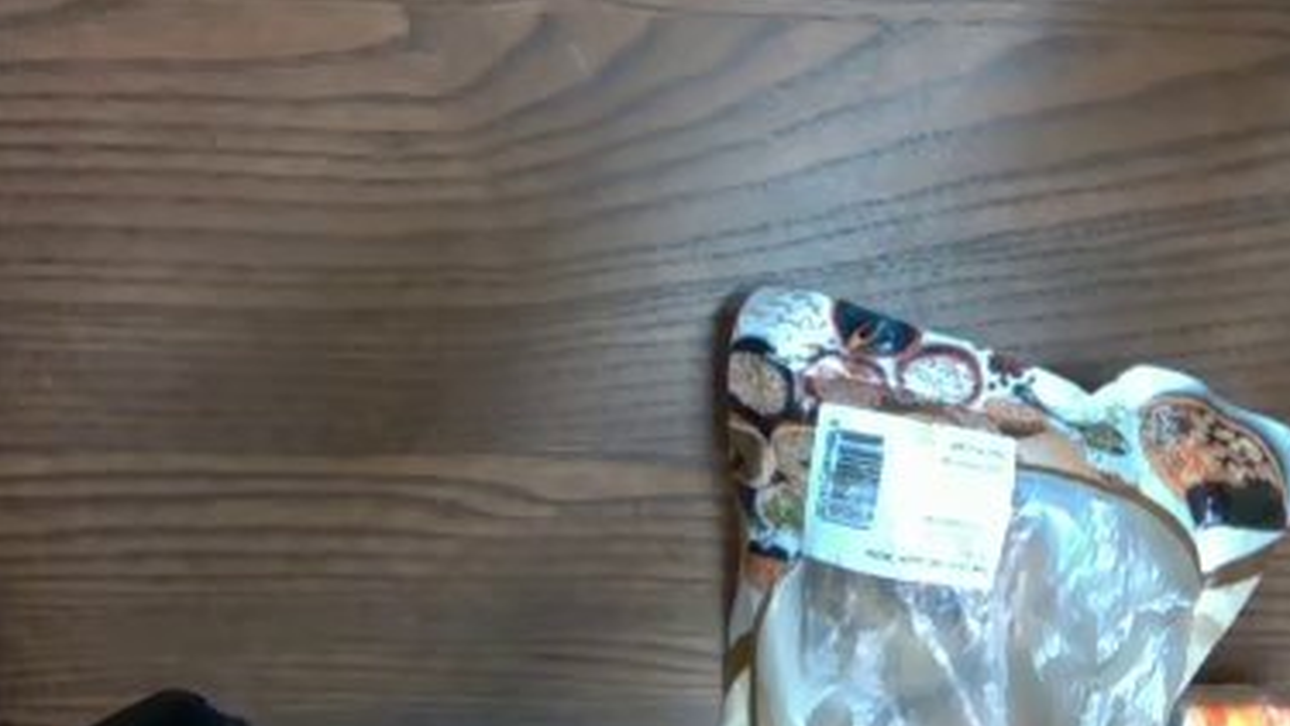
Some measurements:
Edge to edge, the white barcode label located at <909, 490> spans five centimetres.
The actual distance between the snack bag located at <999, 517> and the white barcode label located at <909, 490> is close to two centimetres.
